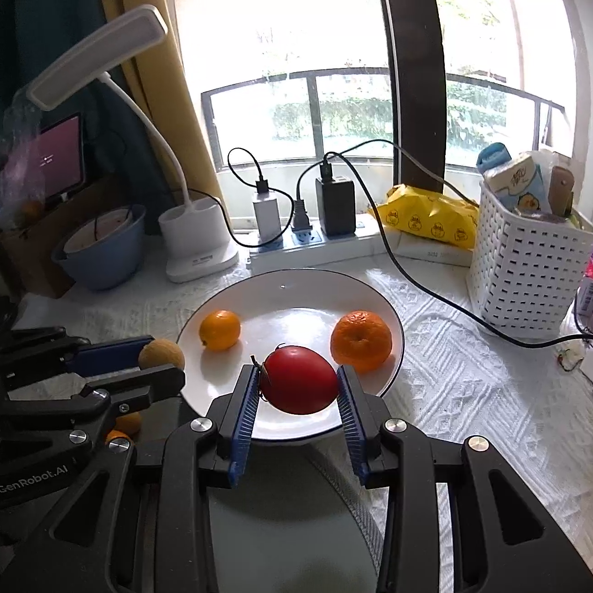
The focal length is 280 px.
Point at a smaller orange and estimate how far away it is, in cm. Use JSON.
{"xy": [219, 329], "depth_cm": 22.1}
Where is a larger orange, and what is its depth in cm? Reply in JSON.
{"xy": [361, 340], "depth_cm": 18.2}
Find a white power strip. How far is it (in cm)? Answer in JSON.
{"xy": [323, 244], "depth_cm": 32.0}
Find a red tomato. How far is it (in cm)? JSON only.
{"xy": [299, 379], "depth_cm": 10.7}
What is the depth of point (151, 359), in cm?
13.6
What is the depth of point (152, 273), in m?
0.369
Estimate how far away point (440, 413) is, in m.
0.167
